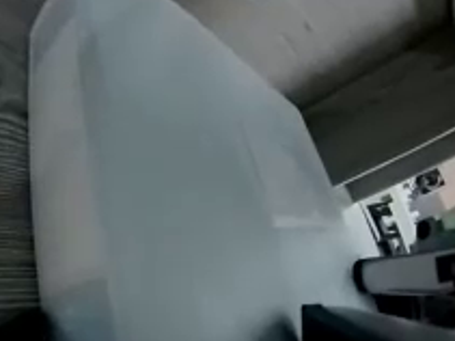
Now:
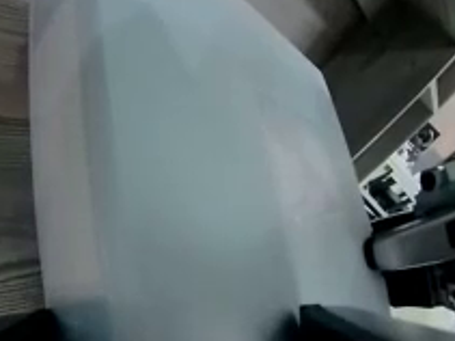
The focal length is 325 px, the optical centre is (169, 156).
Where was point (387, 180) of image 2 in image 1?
[382, 209]
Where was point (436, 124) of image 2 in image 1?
[447, 172]
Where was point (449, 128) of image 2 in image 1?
out of view
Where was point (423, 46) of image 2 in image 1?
out of view
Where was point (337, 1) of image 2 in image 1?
out of view
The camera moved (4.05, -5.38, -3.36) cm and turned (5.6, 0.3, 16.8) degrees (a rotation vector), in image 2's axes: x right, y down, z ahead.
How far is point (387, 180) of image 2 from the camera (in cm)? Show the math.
In image 1: (382, 209)
Lens distortion: too large to triangulate
Estimated depth: about 265.9 cm
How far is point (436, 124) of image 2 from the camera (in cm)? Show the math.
In image 1: (447, 172)
Lens distortion: too large to triangulate
Estimated depth: about 356.9 cm
